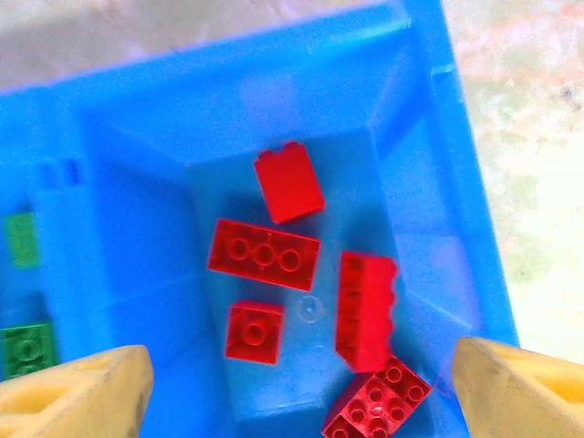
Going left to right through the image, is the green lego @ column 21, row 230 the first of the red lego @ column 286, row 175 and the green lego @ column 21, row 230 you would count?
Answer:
yes
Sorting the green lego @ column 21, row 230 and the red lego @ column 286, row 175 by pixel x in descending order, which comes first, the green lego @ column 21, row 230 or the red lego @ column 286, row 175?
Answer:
the red lego
